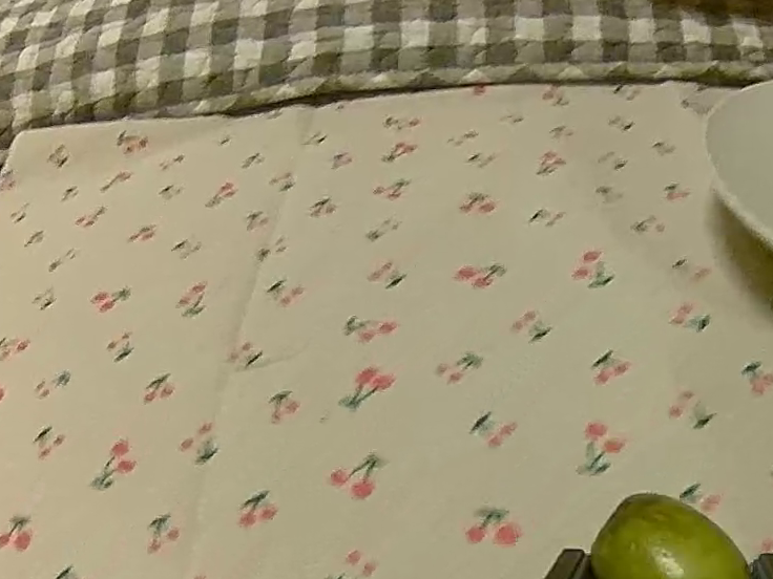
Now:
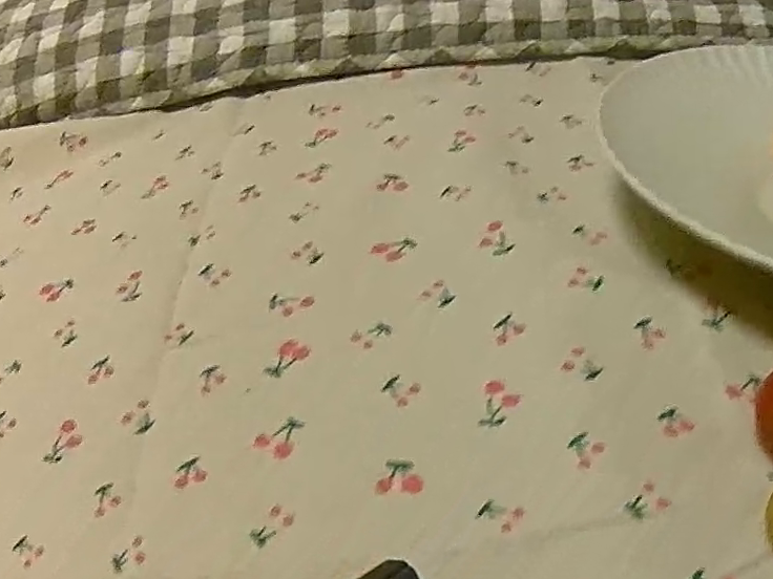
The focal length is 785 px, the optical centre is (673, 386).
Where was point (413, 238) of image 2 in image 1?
[502, 264]
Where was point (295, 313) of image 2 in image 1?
[375, 338]
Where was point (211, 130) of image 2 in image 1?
[281, 138]
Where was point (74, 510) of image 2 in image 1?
[125, 542]
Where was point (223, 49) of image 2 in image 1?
[294, 55]
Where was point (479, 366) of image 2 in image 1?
[578, 406]
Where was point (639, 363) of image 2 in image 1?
[749, 410]
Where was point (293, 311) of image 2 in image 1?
[372, 335]
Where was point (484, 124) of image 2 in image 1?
[573, 146]
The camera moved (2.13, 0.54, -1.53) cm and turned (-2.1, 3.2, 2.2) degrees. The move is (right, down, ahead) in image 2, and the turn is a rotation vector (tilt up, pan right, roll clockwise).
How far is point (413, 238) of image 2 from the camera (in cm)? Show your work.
Same point in image 1: (502, 264)
Lens distortion: too large to triangulate
Estimated depth ≈ 29.2 cm
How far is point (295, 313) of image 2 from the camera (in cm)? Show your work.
Same point in image 1: (375, 338)
Lens distortion: too large to triangulate
Estimated depth ≈ 25.7 cm
